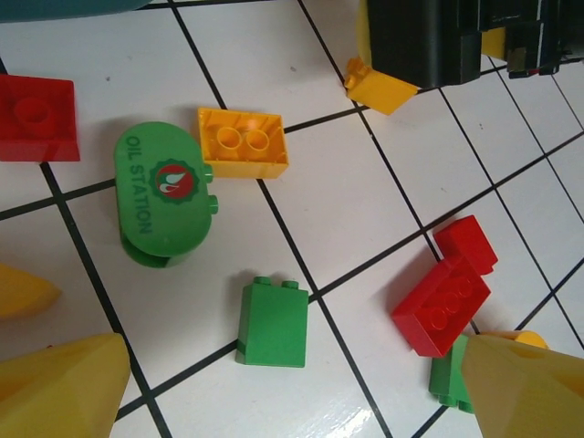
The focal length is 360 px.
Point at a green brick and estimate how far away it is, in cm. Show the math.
Position in the image: (274, 321)
Edge pixels: (270, 366), (274, 284)
Span in pixels = √((274 − 270)² + (366 − 284)²) = 82 px
Actual span ≈ 3.9 cm
Distance from the camera = focal length × actual span / span in pixels = 360 × 3.9 / 82 = 17.1 cm
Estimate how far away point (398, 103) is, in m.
0.264
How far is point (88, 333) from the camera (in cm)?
15.8
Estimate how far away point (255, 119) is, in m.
0.201
